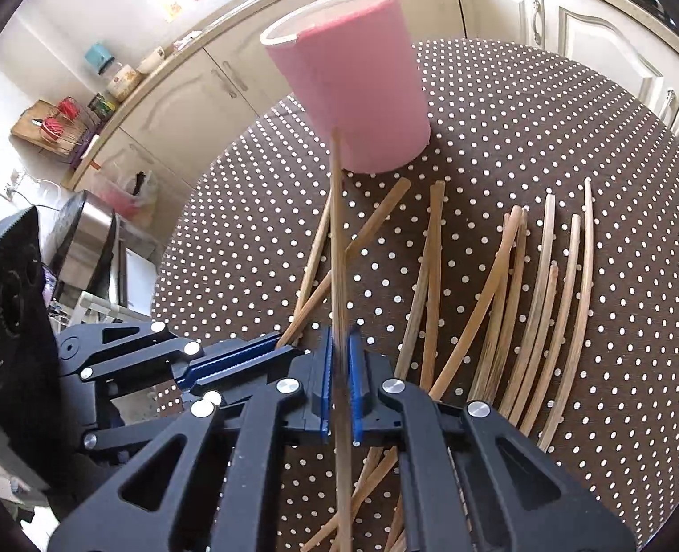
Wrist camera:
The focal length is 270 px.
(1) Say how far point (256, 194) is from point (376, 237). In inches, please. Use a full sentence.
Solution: The segment joining point (256, 194) and point (376, 237) has a length of 4.4 in.
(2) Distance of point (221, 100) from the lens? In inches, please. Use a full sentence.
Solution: From the viewpoint of this photo, point (221, 100) is 27.8 in away.
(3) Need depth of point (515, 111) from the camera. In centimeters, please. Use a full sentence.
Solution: The distance from the camera to point (515, 111) is 14.7 cm.
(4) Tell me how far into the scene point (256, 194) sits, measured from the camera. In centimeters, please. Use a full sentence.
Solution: Point (256, 194) lies at roughly 21.0 cm from the camera.
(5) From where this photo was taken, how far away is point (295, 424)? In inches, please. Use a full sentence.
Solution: From the lens, point (295, 424) is about 2.6 in away.
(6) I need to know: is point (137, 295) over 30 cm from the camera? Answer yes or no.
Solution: yes
